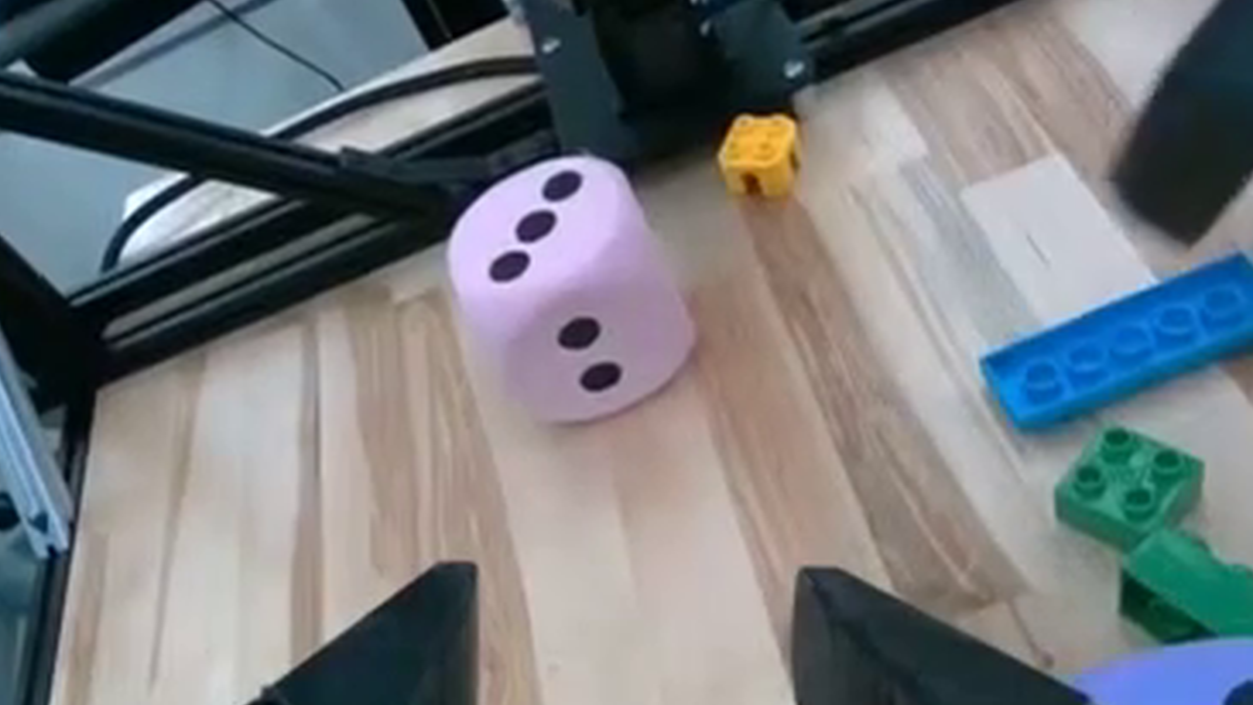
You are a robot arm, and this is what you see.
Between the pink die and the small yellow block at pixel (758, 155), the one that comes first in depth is the pink die.
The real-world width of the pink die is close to 8cm.
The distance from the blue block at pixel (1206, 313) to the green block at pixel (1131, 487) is 8cm.
